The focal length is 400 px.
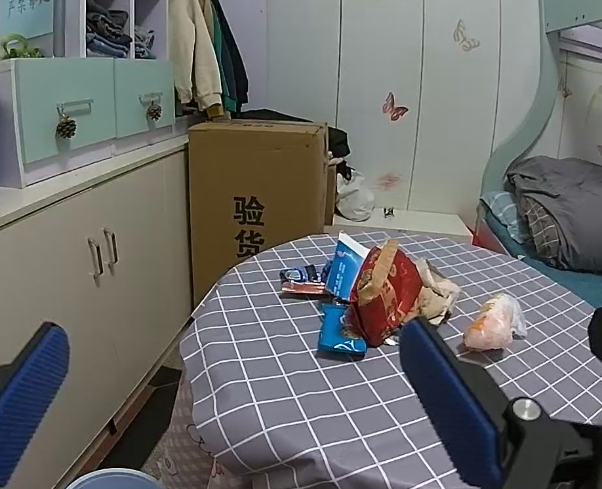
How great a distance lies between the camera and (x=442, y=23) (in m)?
1.615

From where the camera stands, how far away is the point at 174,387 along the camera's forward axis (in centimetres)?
128.5

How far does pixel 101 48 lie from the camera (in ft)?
3.020

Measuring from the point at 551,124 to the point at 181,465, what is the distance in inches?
81.47

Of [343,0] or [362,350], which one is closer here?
[362,350]

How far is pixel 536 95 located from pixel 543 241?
0.845 m

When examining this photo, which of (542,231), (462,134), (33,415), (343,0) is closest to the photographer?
(33,415)

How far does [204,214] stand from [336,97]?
90.4 cm

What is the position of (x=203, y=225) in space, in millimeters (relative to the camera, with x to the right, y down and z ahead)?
(-339, -64, 1378)

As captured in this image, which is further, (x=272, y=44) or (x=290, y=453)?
(x=272, y=44)

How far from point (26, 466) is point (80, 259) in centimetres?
52.2

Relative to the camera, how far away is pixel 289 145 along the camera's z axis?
1235 mm

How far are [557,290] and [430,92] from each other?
143.1 cm

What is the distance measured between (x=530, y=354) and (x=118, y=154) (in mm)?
1123

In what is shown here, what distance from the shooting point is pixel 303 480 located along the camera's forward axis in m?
0.303

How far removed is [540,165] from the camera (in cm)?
162.3

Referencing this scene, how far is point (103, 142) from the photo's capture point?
0.995 m

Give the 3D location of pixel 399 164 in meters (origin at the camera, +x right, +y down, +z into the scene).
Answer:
(0.485, -0.377, 1.903)

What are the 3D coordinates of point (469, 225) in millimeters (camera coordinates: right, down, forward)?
(868, -83, 1945)

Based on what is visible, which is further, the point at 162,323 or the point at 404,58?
the point at 404,58

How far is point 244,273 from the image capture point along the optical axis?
59.5 centimetres

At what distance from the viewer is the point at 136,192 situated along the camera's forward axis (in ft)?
3.420

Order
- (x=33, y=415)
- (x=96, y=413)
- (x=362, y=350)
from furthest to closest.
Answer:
(x=96, y=413) → (x=362, y=350) → (x=33, y=415)
